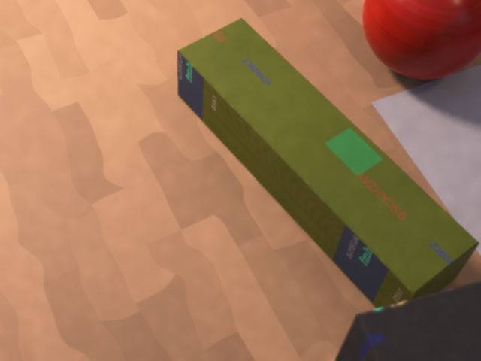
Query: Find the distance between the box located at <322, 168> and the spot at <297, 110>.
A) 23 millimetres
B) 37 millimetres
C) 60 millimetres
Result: B
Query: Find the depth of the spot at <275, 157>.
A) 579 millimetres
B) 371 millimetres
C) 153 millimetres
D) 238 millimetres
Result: B
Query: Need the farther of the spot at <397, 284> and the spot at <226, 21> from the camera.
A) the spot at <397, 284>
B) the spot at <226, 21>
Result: B
